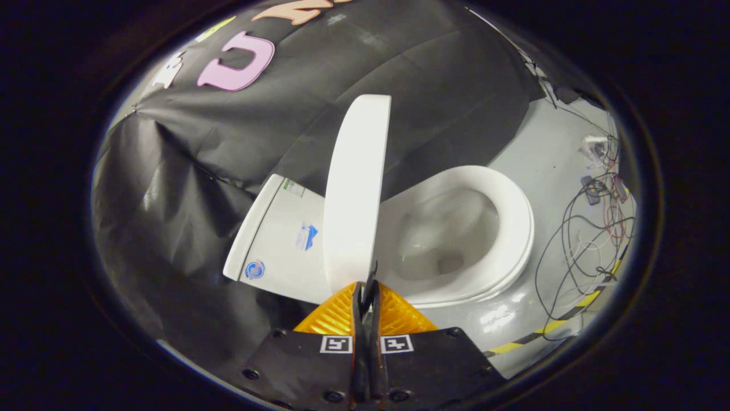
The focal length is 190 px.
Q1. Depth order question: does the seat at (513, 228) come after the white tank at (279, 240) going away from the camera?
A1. nope

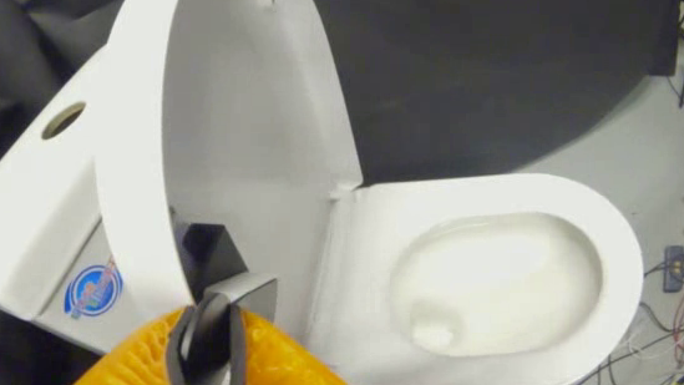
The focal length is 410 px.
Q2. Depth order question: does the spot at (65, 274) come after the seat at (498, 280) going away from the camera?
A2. nope

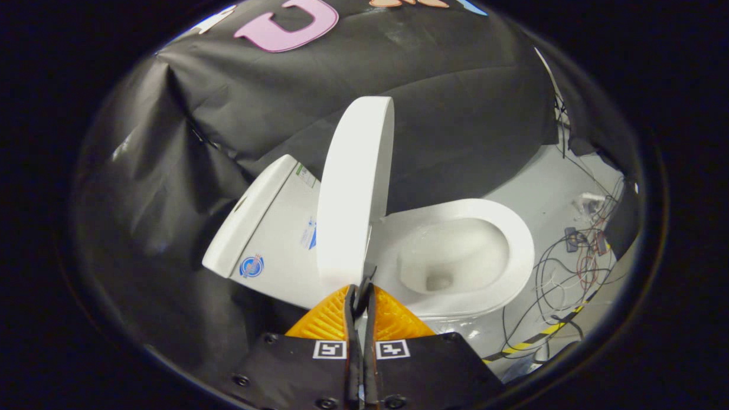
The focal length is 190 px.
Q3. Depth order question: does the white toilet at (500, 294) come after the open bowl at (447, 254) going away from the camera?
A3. nope

